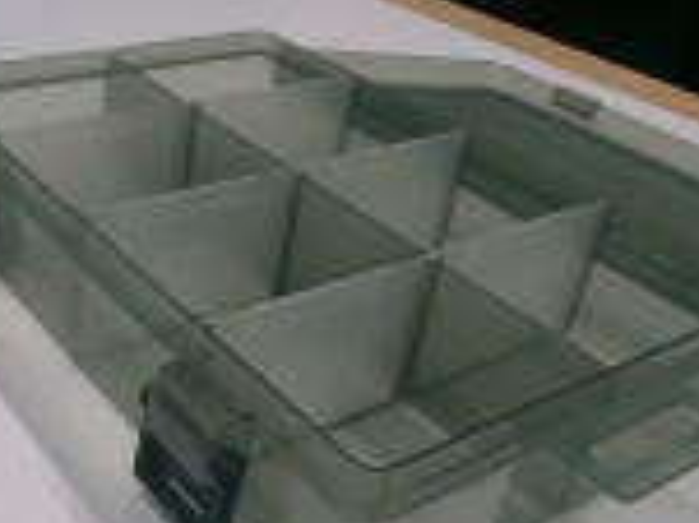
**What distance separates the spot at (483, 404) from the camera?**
22.8 centimetres

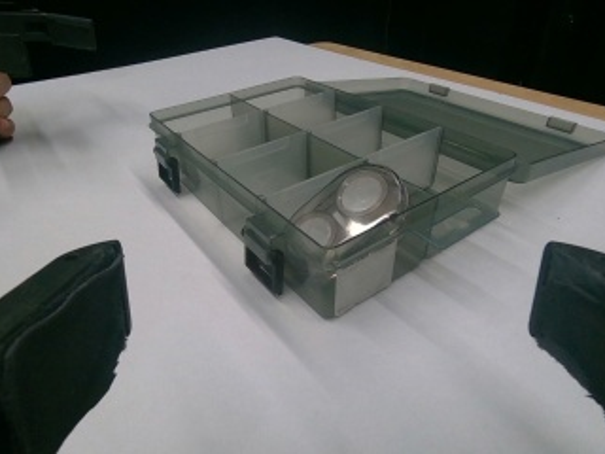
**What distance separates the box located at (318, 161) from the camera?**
24.8 centimetres

